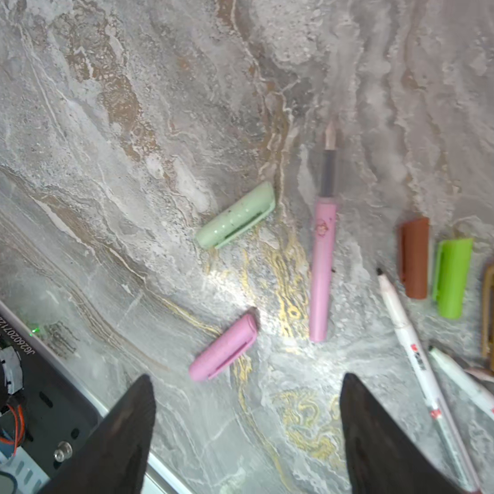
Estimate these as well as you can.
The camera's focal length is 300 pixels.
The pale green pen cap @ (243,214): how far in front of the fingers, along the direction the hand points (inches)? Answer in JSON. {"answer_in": 4}
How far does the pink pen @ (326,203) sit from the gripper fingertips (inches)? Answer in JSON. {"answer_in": 4}
